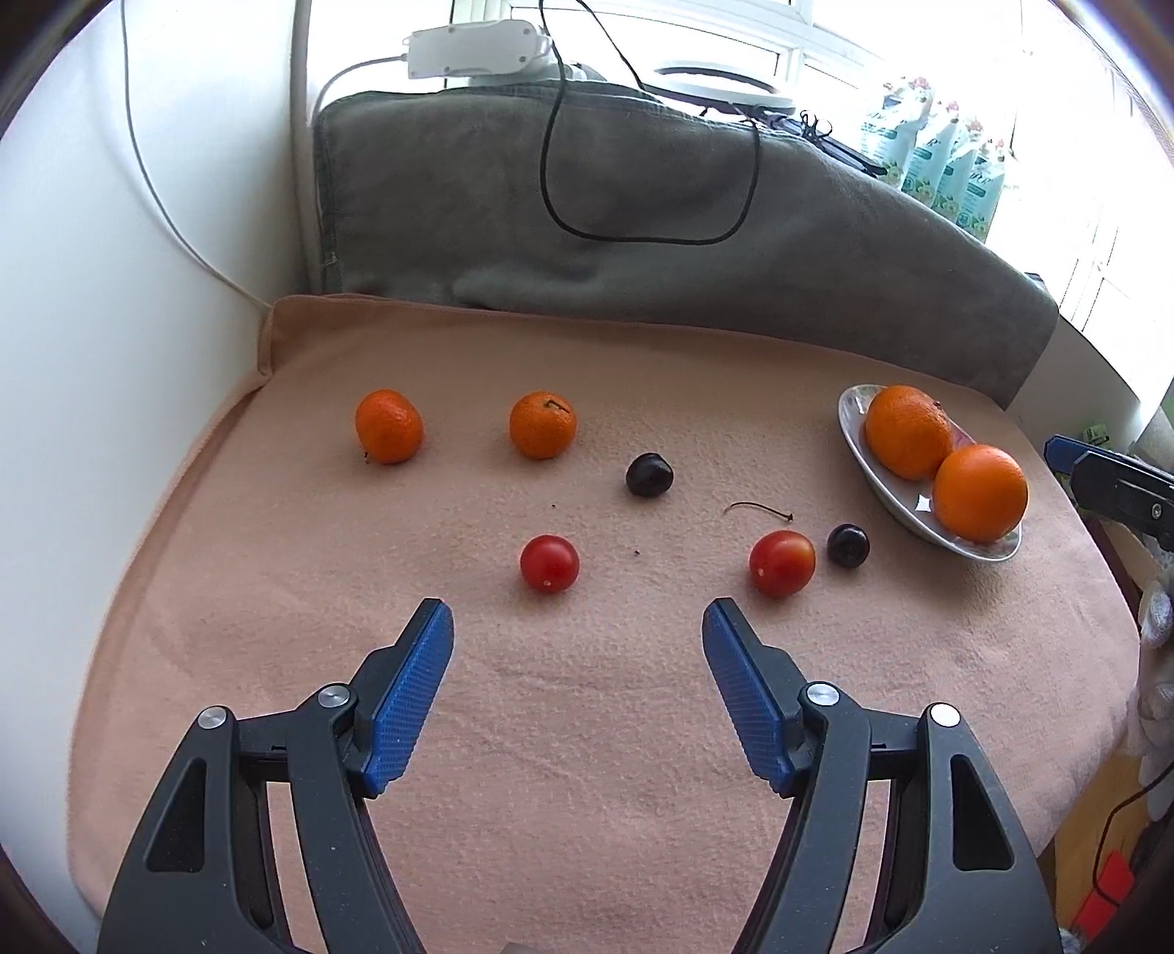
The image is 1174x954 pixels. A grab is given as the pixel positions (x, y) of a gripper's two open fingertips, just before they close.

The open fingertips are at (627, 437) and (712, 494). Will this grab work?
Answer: No

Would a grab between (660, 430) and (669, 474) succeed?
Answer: No

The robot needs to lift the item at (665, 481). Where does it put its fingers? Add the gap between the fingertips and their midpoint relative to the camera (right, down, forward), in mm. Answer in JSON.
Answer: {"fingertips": [[605, 468], [693, 486]], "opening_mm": 48, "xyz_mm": [37, -6, 237]}

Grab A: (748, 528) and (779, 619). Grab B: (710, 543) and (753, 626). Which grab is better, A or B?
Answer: A

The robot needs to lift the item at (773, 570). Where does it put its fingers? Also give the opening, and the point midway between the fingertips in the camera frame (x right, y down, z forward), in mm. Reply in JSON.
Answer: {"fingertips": [[734, 536], [819, 602]], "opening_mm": 54, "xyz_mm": [95, 39, 200]}

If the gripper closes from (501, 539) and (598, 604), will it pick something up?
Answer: Yes

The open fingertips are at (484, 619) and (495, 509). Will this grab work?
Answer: No

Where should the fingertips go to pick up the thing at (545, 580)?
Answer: [[496, 562], [603, 572]]

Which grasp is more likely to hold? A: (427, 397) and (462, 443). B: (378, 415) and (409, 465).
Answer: B

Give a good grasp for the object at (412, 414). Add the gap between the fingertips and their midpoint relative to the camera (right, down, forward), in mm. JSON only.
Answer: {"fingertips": [[362, 481], [417, 401]], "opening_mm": 70, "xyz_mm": [-103, -28, 232]}

